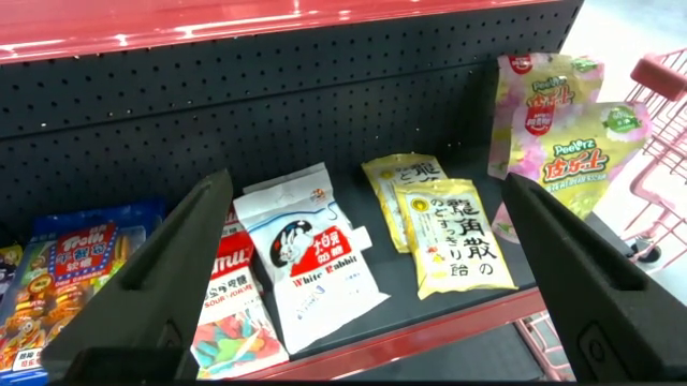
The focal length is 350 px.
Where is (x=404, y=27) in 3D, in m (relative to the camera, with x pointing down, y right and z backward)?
(-0.232, 0.079, -0.471)

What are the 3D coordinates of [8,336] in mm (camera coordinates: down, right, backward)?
(152, -376, -388)

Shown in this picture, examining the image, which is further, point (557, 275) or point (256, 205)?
point (256, 205)

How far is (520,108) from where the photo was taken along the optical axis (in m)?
0.423

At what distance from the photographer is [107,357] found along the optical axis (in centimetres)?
6.2

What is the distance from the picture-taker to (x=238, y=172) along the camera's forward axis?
545mm

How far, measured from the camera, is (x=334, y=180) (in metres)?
0.596

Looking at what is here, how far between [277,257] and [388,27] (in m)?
0.336

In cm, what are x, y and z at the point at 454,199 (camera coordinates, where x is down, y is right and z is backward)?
(0.1, 16.9, -54.4)

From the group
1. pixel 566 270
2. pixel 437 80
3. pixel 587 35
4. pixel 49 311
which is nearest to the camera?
pixel 566 270

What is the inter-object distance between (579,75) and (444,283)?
0.384 meters

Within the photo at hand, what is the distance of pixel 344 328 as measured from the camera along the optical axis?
0.428 metres

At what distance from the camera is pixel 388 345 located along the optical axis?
17.26 inches

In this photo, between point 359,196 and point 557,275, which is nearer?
point 557,275

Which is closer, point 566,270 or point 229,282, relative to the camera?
point 566,270

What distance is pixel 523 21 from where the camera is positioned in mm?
517

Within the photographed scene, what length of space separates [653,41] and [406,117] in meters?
2.598

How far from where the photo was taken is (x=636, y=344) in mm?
70

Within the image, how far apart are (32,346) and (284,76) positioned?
0.426 meters

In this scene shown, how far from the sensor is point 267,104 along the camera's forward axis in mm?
489

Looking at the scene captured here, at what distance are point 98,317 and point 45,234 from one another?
1.778 ft

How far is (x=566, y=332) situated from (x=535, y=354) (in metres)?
0.848

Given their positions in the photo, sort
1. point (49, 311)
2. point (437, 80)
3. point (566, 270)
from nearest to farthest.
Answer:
point (566, 270), point (49, 311), point (437, 80)
